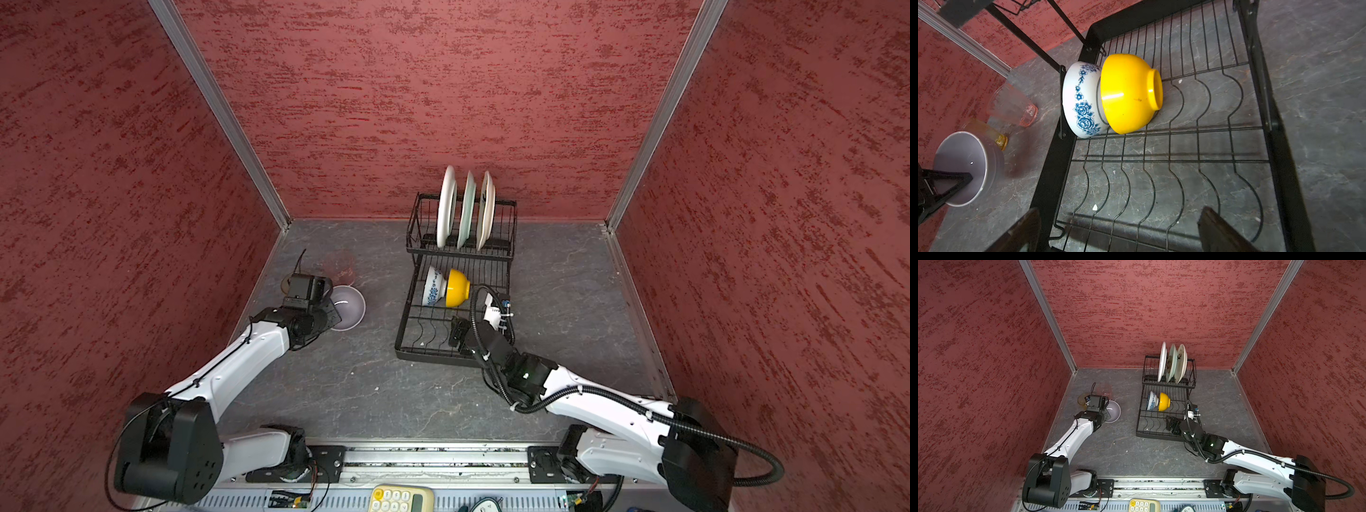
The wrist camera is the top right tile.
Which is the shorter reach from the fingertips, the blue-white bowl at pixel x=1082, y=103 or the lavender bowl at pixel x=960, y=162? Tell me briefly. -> It would be the blue-white bowl.
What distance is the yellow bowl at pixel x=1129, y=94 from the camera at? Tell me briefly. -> Around 21.0 centimetres.
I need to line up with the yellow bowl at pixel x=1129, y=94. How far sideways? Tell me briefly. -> 1.8 centimetres to the right.
